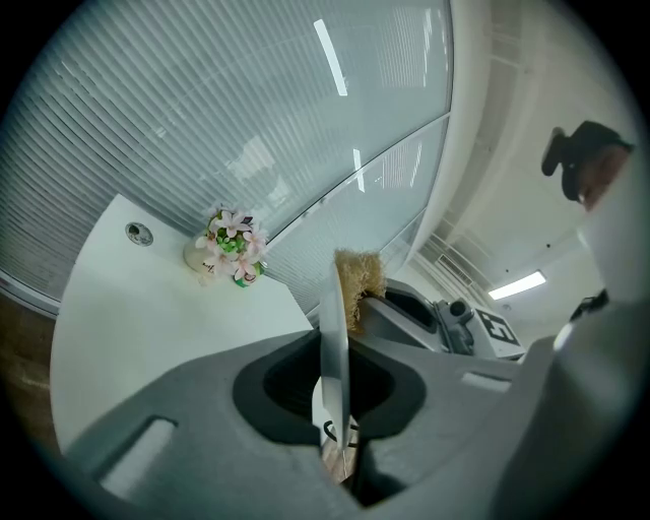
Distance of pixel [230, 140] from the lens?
307 mm
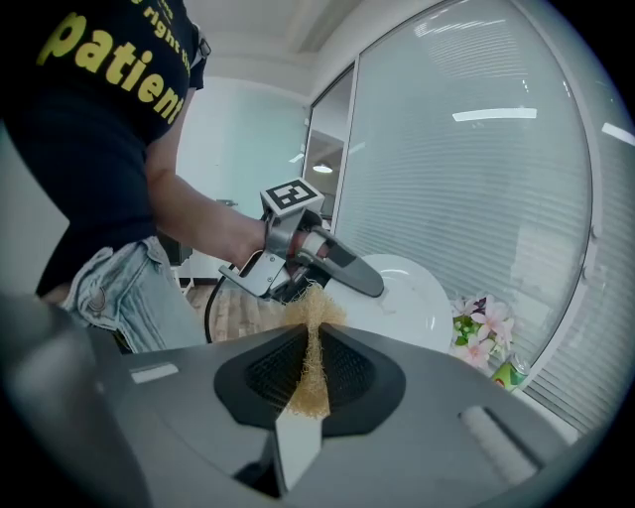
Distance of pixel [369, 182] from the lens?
707 mm
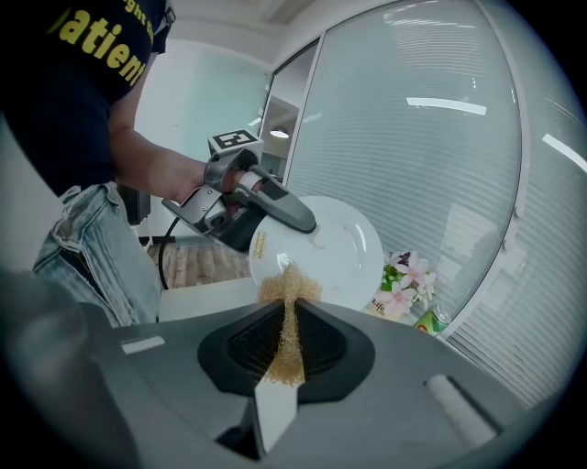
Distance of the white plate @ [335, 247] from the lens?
164 mm
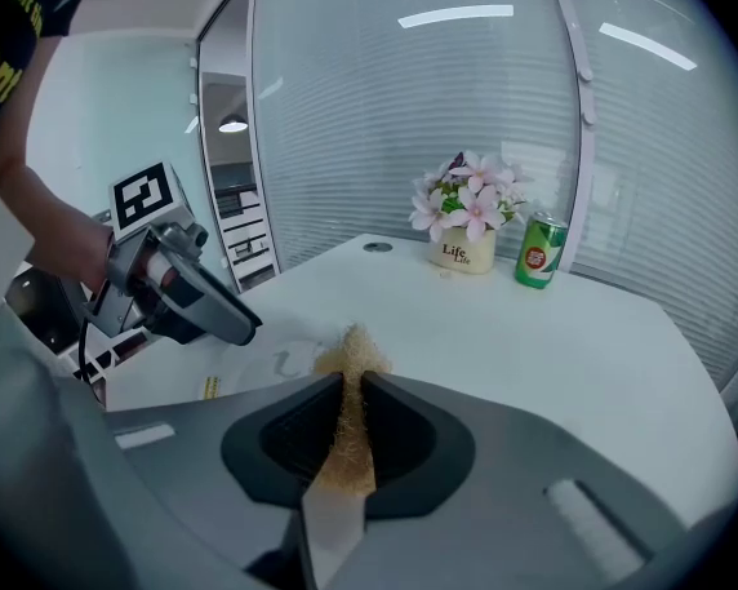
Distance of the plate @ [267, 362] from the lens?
171 mm
